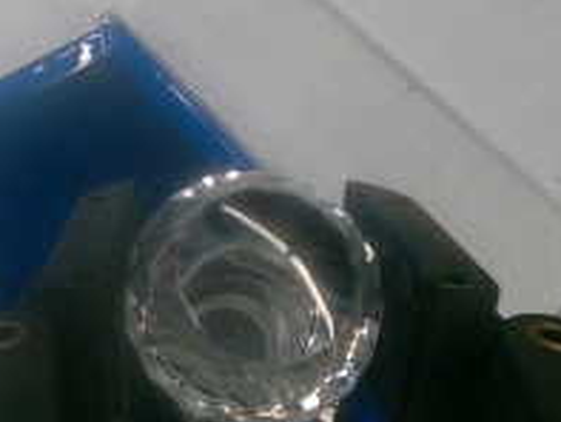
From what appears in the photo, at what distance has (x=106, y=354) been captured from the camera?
7.5 centimetres

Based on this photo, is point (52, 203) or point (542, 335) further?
point (52, 203)

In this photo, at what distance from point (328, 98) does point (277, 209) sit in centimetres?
11.9

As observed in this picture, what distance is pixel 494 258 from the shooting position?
187 millimetres

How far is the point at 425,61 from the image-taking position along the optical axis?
0.22 meters

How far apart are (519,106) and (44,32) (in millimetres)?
158

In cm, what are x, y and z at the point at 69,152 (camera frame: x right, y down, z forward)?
(-5.5, -1.5, 15.6)

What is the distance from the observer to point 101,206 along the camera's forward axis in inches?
3.72

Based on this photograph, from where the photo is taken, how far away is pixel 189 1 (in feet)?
0.69

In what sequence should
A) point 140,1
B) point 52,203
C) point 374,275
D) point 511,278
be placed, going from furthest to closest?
point 140,1 → point 511,278 → point 52,203 → point 374,275

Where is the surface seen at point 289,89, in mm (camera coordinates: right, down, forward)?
(2, -39, 201)

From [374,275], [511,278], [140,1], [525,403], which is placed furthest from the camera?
[140,1]

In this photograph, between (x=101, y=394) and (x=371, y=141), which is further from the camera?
(x=371, y=141)

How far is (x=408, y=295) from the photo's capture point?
8.3cm

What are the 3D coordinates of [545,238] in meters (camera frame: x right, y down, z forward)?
(0.077, 0.008, 0.195)

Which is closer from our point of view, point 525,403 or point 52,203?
point 525,403

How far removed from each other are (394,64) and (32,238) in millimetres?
134

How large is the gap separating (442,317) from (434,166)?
0.13 meters

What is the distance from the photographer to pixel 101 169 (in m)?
0.15

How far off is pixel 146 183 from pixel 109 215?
66 millimetres

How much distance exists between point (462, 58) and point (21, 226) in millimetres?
159

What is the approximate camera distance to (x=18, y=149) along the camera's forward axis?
15.3 centimetres

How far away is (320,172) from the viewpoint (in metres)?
0.19
